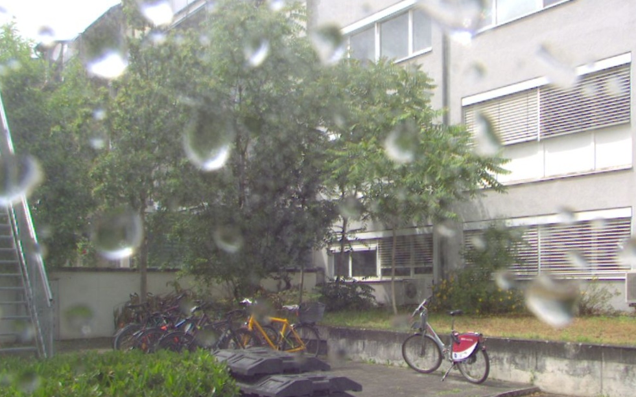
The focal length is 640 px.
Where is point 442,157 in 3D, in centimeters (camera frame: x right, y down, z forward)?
(250, -77, 1288)

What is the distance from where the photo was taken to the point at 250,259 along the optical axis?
14225 millimetres

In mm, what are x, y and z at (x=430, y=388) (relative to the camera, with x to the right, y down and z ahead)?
(1536, 2465, 8385)

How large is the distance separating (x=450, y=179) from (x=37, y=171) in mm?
9788

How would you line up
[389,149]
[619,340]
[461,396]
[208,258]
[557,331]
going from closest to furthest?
[461,396], [619,340], [557,331], [389,149], [208,258]

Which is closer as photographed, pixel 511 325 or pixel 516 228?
pixel 511 325

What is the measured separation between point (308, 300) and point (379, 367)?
23.9ft

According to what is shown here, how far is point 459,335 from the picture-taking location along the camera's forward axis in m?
8.78

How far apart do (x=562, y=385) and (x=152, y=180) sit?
7968 millimetres

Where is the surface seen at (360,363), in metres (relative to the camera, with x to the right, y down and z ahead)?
(0.75, 2.77, 10.86)

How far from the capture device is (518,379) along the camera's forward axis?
28.2ft

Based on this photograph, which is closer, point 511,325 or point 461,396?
point 461,396

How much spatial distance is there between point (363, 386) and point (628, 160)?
828 cm

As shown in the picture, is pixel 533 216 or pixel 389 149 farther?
pixel 533 216

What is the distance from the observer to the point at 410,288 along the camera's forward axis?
17.0 m

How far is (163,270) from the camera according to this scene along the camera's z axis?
14980 millimetres

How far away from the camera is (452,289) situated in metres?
13.7

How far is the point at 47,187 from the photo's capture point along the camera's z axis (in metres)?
15.2

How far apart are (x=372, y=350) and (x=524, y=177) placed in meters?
6.68

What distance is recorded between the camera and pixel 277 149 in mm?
13422

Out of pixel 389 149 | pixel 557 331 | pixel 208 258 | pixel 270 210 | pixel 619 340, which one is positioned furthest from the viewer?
pixel 208 258

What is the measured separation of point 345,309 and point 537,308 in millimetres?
4437

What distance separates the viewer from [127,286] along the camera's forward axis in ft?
54.8
